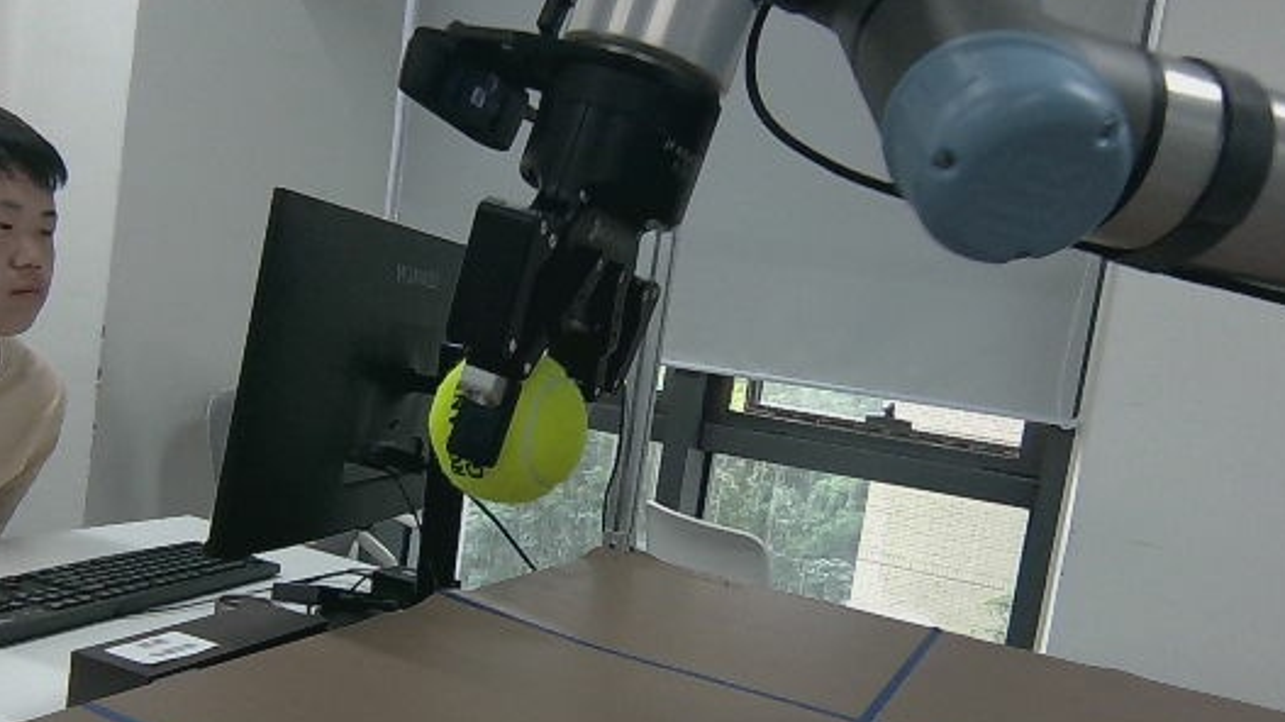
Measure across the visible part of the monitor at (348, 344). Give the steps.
Actual span ≈ 31.5 cm
Opposite edges: (311, 540), (373, 216)
Span in the image = √((373 − 311)² + (540 − 216)²) = 330 px
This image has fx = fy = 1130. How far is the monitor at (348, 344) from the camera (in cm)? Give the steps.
Distance = focal length × actual span / span in the image = 1130 × 31.5 / 330 = 107.9 cm
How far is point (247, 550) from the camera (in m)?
0.989
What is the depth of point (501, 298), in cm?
42.3
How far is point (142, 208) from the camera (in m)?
2.192
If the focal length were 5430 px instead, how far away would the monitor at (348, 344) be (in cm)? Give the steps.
Distance = focal length × actual span / span in the image = 5430 × 31.5 / 330 = 518.3 cm
